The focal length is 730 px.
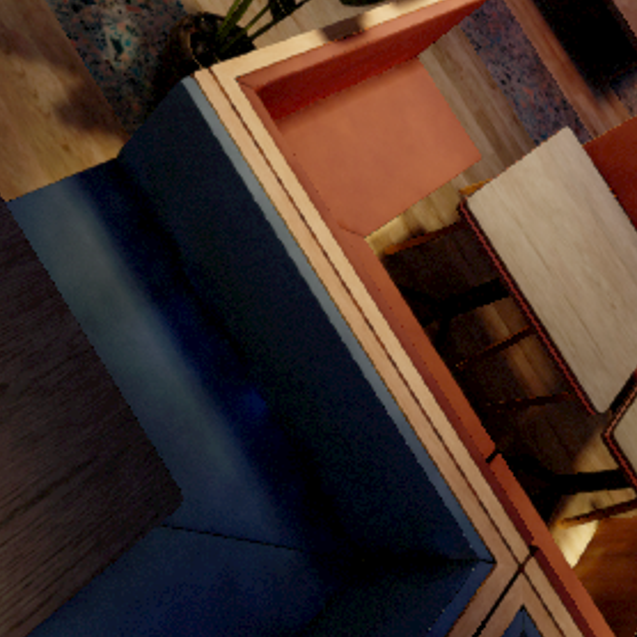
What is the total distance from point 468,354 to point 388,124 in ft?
3.30

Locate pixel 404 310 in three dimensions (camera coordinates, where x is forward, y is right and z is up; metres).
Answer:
(2.12, 0.23, 0.04)

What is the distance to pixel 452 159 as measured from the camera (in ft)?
8.04

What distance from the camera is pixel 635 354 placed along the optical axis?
2.13m

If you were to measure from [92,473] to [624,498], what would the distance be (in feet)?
8.66

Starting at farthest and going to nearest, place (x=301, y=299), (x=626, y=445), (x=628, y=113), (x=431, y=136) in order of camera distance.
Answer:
1. (x=628, y=113)
2. (x=431, y=136)
3. (x=626, y=445)
4. (x=301, y=299)

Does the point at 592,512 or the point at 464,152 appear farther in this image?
the point at 592,512

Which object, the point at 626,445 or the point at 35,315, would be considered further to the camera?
the point at 626,445

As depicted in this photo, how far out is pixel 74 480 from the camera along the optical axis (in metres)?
1.12

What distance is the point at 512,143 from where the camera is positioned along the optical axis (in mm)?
3493

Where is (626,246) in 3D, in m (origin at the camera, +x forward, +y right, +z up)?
(2.28, 0.90, 0.23)

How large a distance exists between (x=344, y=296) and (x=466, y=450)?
0.41 m

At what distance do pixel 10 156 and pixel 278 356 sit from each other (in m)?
1.02

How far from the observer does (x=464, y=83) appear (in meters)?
3.41

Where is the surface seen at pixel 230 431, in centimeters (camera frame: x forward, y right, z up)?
(168, -21, -25)

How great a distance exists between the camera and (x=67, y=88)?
2.15 meters

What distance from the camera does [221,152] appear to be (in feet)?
4.71

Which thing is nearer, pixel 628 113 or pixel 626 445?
pixel 626 445

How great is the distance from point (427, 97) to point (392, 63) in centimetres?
21

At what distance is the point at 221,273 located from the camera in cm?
162

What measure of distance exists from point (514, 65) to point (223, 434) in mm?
2832

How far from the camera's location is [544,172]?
2.13 m

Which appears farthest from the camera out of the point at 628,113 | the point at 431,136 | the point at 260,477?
the point at 628,113
